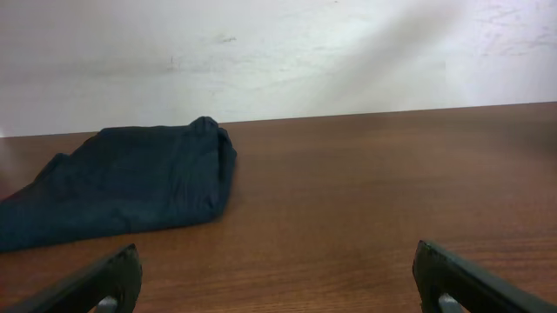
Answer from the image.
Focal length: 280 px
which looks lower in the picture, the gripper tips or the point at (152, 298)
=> the point at (152, 298)
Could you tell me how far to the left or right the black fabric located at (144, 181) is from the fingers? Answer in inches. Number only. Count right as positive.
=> -7.0
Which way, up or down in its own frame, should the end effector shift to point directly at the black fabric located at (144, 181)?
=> down
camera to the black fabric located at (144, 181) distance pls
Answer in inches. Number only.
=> 14.6
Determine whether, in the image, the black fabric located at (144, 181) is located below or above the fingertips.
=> above
